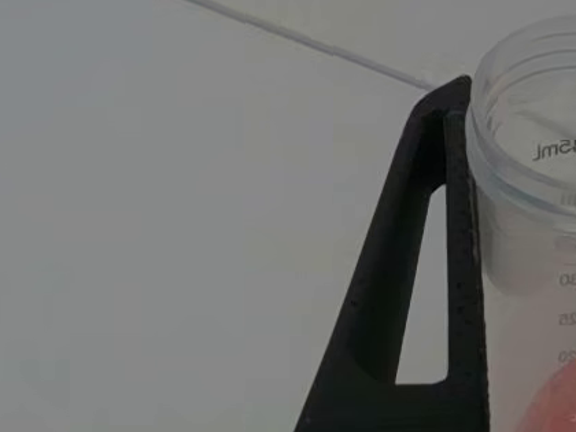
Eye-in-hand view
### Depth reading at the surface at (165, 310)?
34.7 centimeters

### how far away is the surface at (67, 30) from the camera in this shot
38.9 centimeters

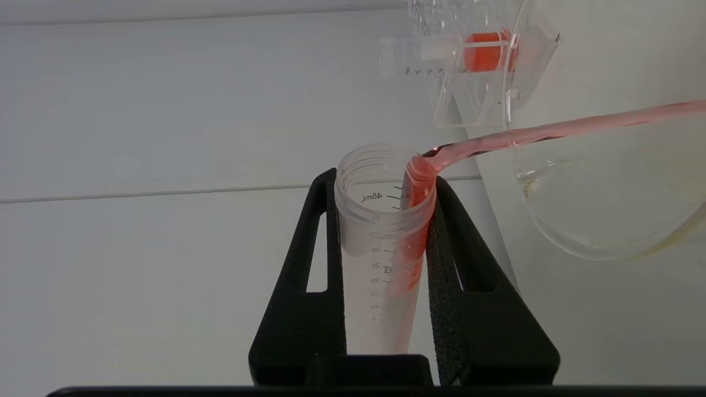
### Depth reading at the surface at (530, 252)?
34.9 centimeters

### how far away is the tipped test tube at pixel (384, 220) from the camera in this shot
10.7 centimeters

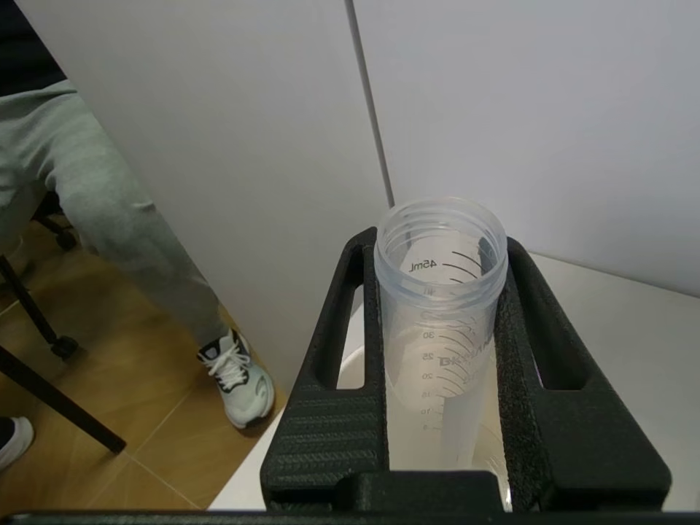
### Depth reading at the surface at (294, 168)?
43.7 centimeters

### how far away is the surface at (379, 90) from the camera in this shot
30.7 centimeters

